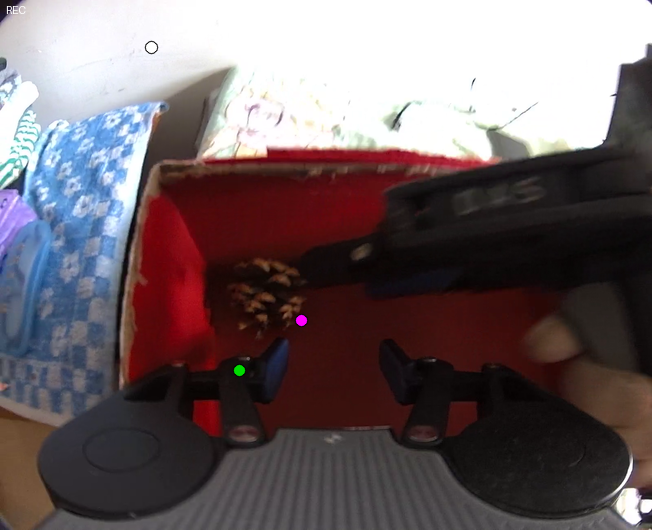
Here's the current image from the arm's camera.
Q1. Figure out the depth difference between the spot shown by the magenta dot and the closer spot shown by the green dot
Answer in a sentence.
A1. The gap is 0.127 m.

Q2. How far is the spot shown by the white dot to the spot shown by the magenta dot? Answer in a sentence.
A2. The distance is about 0.486 m.

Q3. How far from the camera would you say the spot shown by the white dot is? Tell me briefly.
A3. About 0.314 m.

